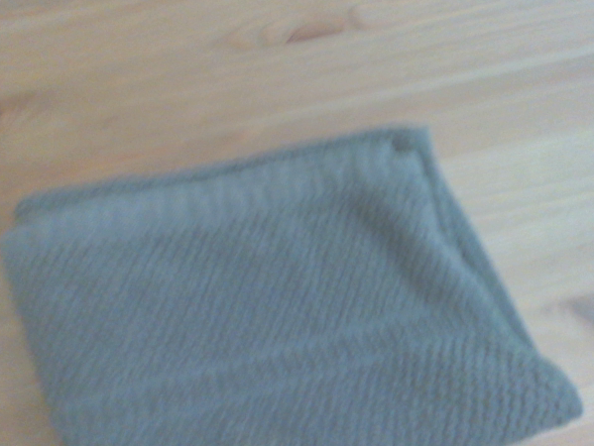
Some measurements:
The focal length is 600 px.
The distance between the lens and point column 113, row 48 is 356 mm.
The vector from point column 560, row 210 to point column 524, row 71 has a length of 92 mm.
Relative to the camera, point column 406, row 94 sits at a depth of 369 mm.
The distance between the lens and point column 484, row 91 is 375 mm.
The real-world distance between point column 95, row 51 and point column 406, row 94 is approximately 186 mm.
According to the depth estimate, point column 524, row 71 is 382 mm from the camera.
